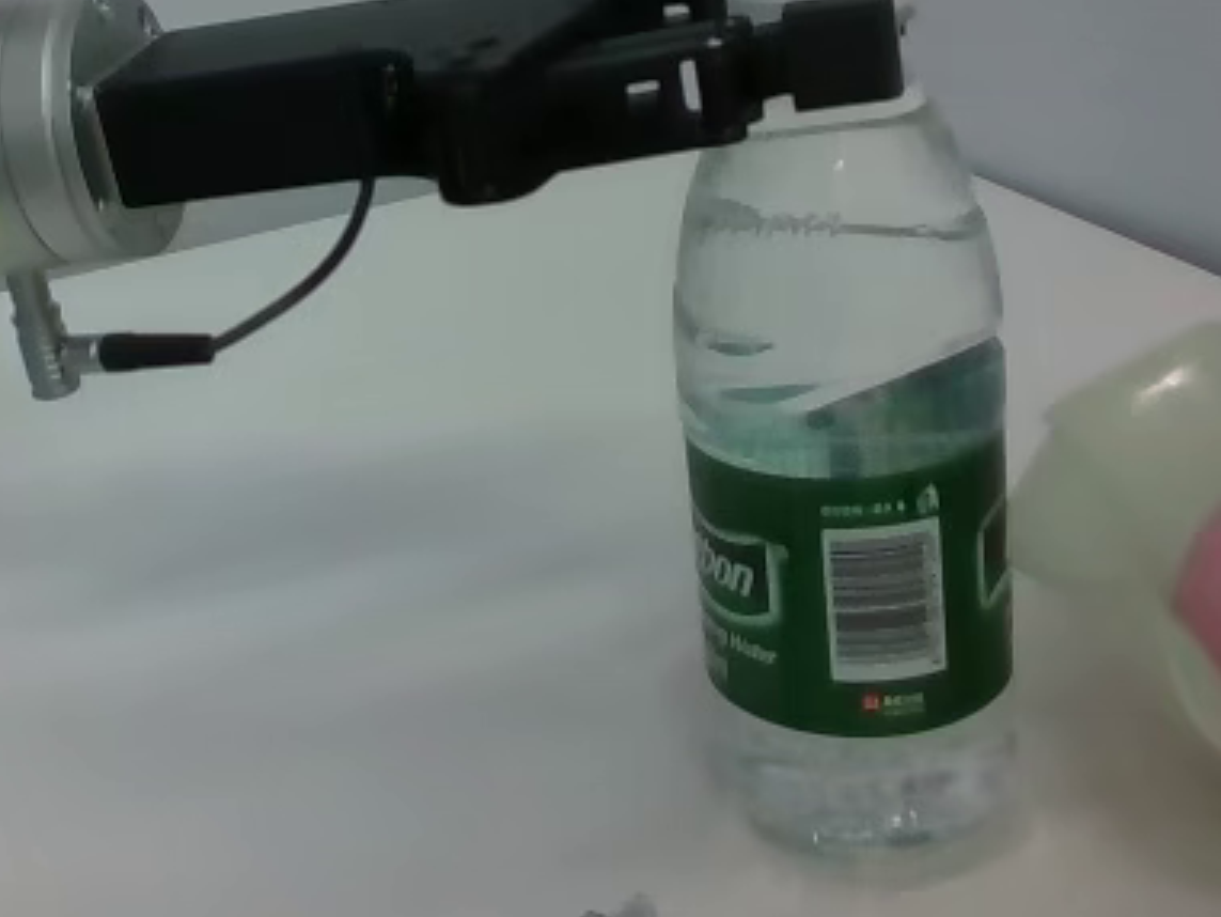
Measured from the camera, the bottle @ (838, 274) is 336 mm away.
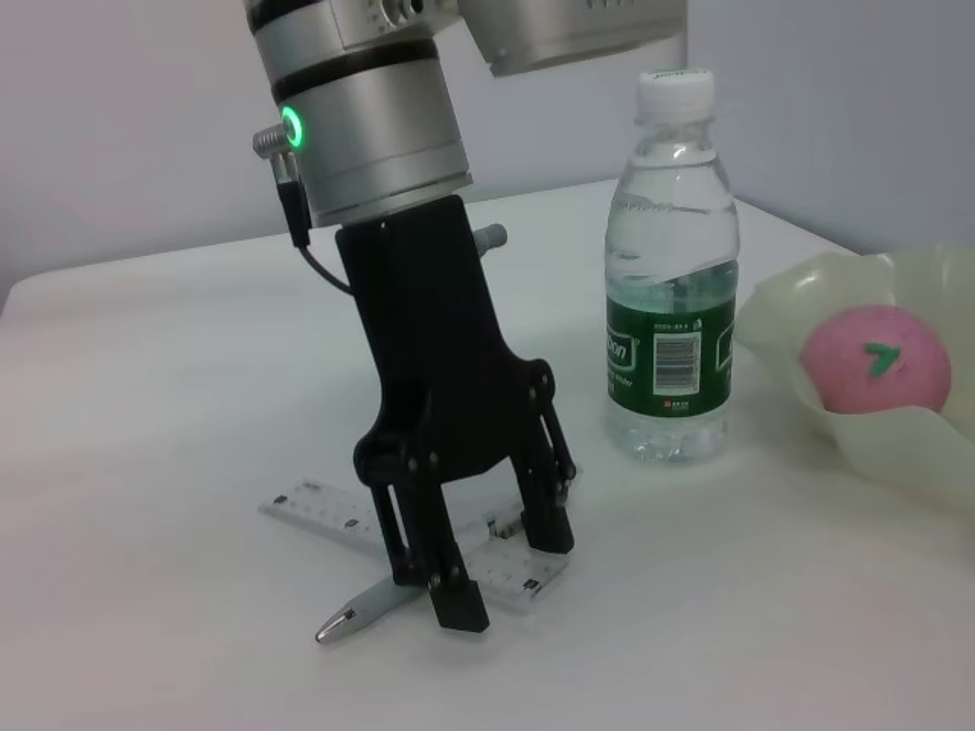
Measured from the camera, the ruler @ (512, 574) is 373 mm away.
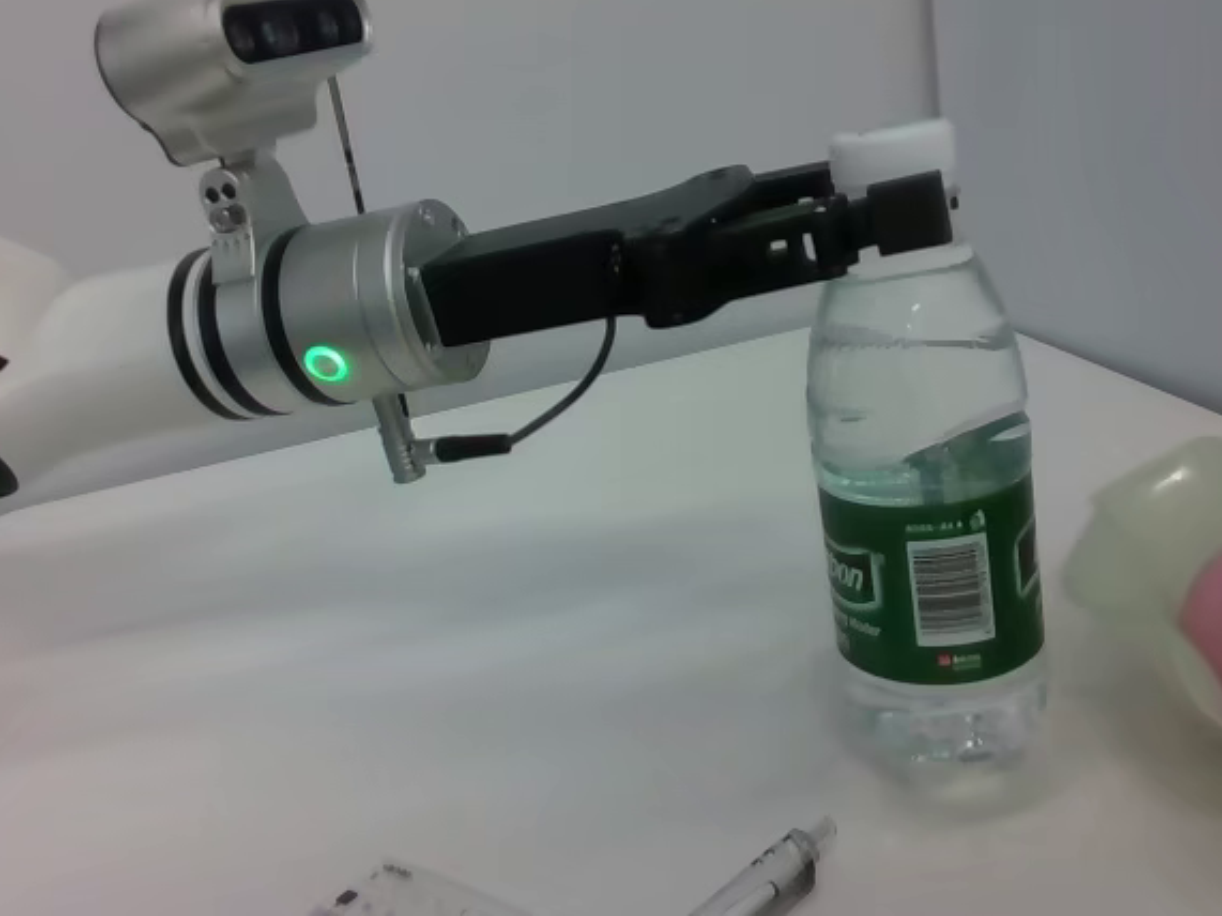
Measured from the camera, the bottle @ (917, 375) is 343 mm away.
